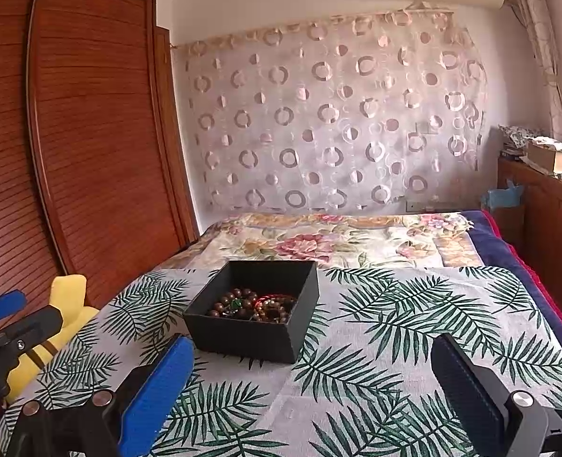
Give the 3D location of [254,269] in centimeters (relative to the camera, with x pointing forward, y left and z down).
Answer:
(40.5, 3.7, 5.7)

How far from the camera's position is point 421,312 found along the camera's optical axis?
0.321m

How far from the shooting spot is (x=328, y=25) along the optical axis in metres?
1.761

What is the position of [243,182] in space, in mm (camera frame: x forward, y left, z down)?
(2362, 304, -373)

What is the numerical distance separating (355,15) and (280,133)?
1102mm

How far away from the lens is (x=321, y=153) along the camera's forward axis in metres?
2.124

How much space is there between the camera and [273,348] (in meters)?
0.283

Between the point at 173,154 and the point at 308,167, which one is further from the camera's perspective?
the point at 308,167

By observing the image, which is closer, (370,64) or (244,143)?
(370,64)

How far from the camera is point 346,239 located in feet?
4.251

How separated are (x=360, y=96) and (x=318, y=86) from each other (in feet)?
1.027

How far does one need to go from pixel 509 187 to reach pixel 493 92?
2.441ft

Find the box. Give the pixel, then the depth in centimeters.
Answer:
(252,310), 34.9 centimeters

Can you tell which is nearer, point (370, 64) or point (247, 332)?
point (247, 332)

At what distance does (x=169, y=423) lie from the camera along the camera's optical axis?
0.741ft

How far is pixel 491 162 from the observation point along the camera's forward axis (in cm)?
175.2

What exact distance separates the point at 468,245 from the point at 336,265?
0.576 metres

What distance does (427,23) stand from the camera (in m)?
1.540
